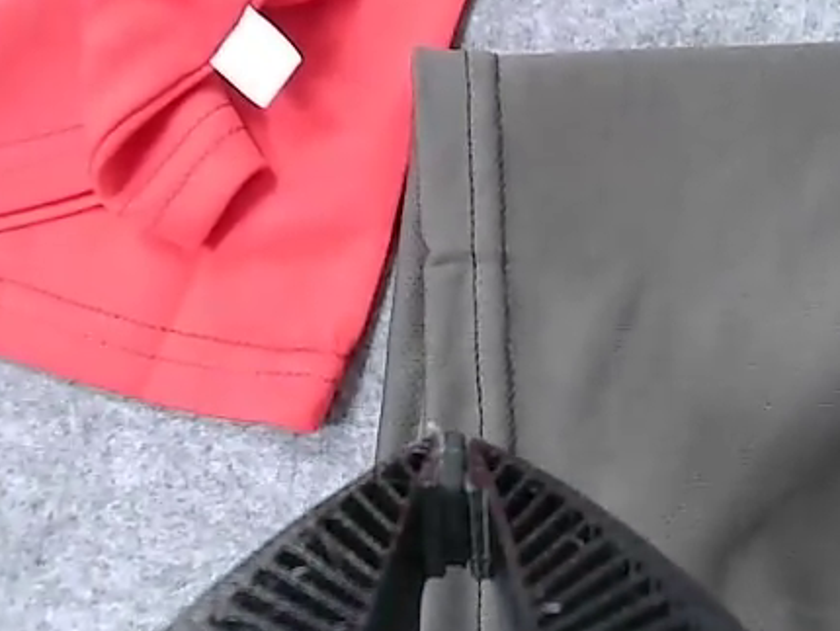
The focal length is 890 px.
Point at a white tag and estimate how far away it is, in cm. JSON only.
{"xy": [256, 55], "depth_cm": 19.7}
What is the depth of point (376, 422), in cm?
19.6
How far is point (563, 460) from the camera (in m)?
0.186
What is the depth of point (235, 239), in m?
0.204
